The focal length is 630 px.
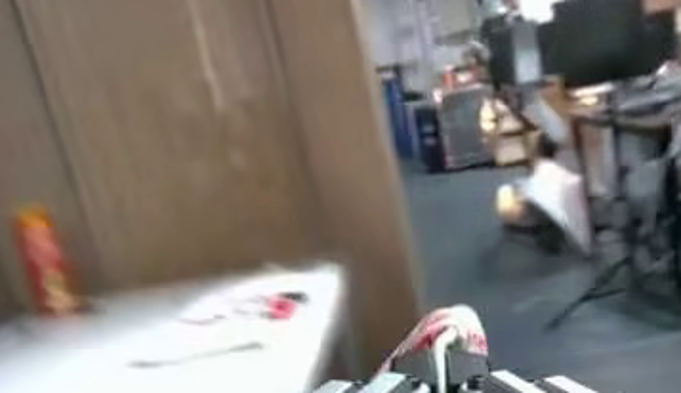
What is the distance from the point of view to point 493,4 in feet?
12.001

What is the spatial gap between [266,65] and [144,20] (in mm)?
266

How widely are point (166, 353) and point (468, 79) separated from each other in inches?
240.17

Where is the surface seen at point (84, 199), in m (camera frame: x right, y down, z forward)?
(-0.547, 0.008, 1.424)

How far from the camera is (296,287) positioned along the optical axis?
3.376 feet

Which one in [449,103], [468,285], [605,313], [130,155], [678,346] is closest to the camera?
[678,346]

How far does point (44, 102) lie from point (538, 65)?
7.388 feet

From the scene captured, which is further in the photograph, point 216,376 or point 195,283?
point 195,283

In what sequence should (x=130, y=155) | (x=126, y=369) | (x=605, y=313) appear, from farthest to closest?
(x=605, y=313), (x=130, y=155), (x=126, y=369)

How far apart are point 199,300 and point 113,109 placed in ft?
1.753

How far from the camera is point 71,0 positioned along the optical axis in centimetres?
137.4

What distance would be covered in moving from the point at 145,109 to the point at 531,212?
8.979 ft

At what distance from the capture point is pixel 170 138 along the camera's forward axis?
4.664 ft

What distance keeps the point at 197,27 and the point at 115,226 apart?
1.537 ft

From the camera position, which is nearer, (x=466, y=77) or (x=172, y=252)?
(x=172, y=252)

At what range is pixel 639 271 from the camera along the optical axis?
2.395 meters

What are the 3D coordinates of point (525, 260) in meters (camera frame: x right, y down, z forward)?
(1.004, 0.346, 3.298)

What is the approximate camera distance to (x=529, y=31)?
9.607 feet

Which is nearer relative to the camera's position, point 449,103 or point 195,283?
point 195,283

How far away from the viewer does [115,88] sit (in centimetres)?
139.6

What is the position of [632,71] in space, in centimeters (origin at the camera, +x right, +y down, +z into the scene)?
(101.1, -43.4, 207.8)

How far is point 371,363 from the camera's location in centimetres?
130.1

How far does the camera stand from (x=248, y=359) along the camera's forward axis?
819mm
